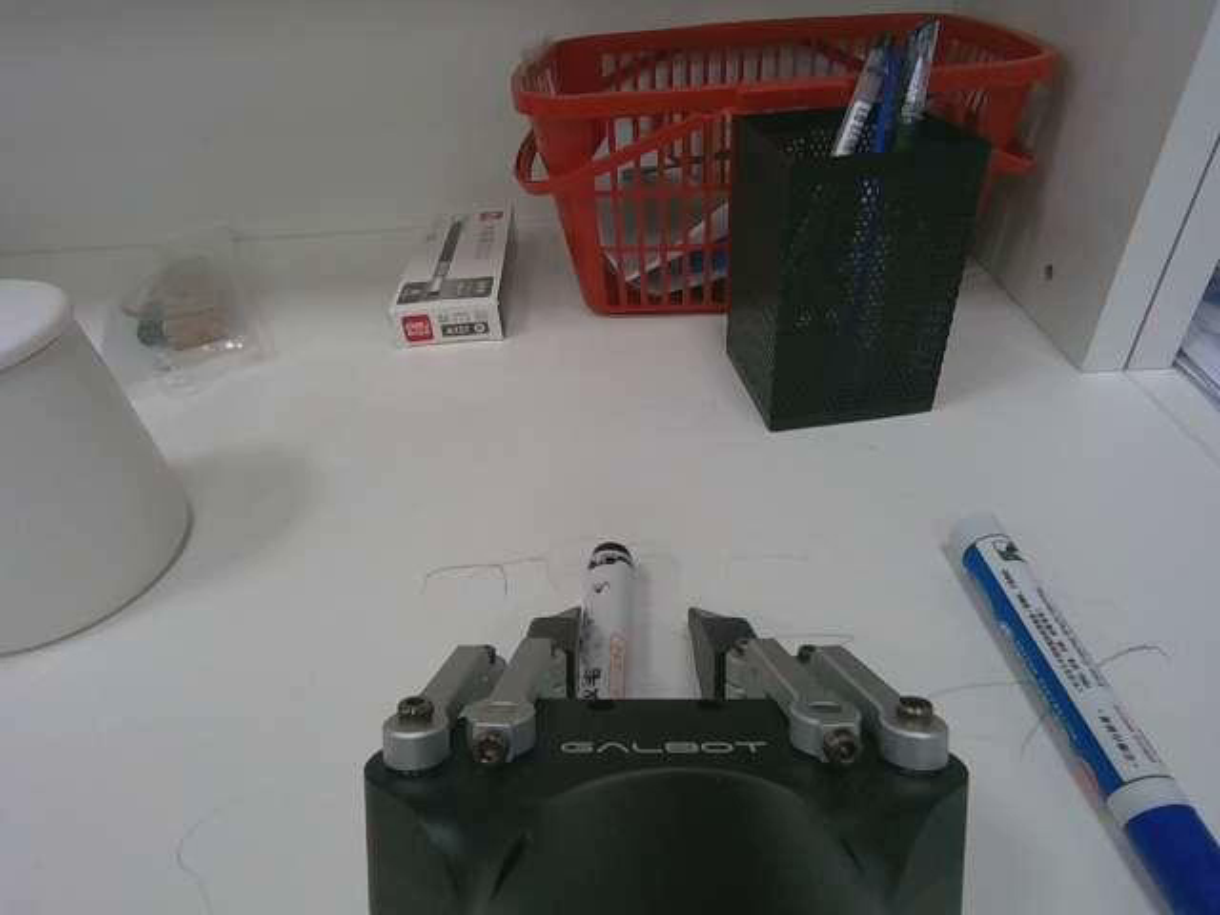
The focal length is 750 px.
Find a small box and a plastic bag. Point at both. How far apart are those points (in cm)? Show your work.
Small box: at (454, 279), depth: about 40.6 cm
Plastic bag: at (182, 317), depth: about 41.4 cm
Difference in the image plane: about 15.6 cm
Depth difference = 41.4 - 40.6 = 0.8 cm
Distance = sqrt(difference in the image plane^2 + depth difference^2) = sqrt(15.6^2 + 0.8^2) = 15.6 cm
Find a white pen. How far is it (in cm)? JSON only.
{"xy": [610, 601], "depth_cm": 22.5}
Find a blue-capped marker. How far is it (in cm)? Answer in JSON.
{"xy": [1058, 706], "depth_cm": 18.9}
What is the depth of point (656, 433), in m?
0.32
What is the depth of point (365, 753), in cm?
20.3
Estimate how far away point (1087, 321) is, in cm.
32.3
